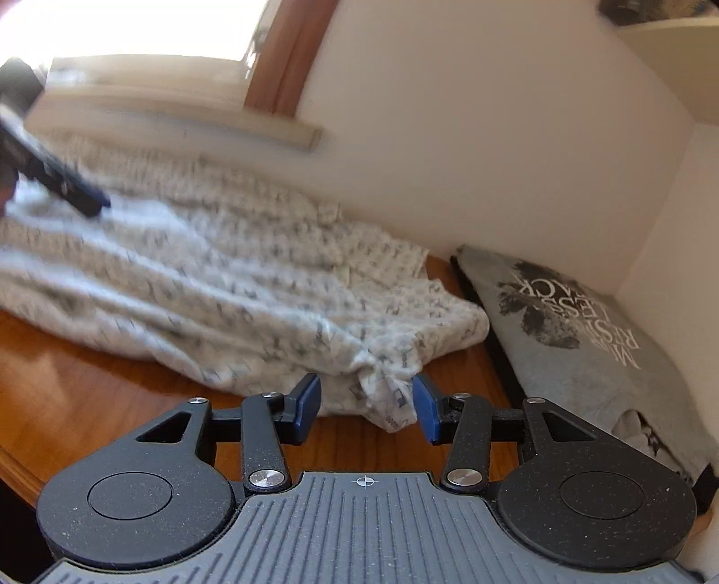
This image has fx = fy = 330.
Query: am i right that pixel (127, 334) is further from camera than pixel (480, 140)
(A) Yes
(B) No
Result: B
Query: Out of pixel (628, 208) and pixel (440, 421), which is closer in?
(A) pixel (440, 421)
(B) pixel (628, 208)
Result: A
Query: Estimate the distance between the camera and pixel (104, 126).
(A) 33.8 cm
(B) 20.5 cm
Result: A
Query: Say how far pixel (480, 140) is from pixel (346, 186).
(A) 8.9 cm
(B) 18.4 cm
Result: B
Query: Please estimate how far pixel (127, 334) lies from pixel (440, 421).
(A) 36.0 cm
(B) 17.2 cm
Result: B
Query: Give the depth of pixel (346, 186) relative to the camera.
(A) 40.7 cm
(B) 23.2 cm
Result: A
Query: How far does the camera sit from pixel (175, 165)?
(A) 36.3 cm
(B) 66.7 cm
Result: A
